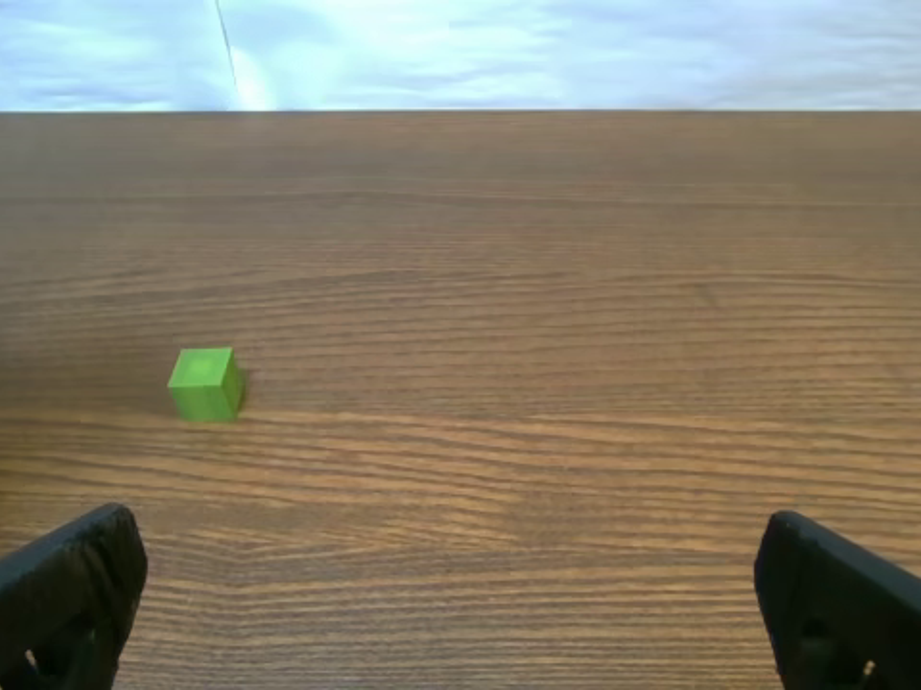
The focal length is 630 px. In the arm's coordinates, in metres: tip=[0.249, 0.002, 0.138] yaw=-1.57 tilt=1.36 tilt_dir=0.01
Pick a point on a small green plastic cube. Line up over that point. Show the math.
Small green plastic cube: at (204, 384)
Going straight down, the gripper lands: below the picture
Gap right in the picture ~ -0.125 m
Gap up in the picture ~ 0.164 m
Picture right, in the arm's axes = (cos(yaw), sin(yaw)) = (cos(-1.57), sin(-1.57)) = (0.001, -1.000)
Picture up, in the arm's axes = (-sin(yaw), cos(yaw)) = (1.000, 0.001)
Move = gap right * picture right + gap up * picture up = -0.125 * (0.001, -1.000) + 0.164 * (1.000, 0.001) = (0.164, 0.125) m
Goal = tip + move = (0.249, 0.002) + (0.164, 0.125) = (0.413, 0.127) m
Distance to move = sqrt(0.164**2 + 0.125**2) = 0.206 m
Already lined up (within 0.02 m)? 0.206 >= 0.02, so no
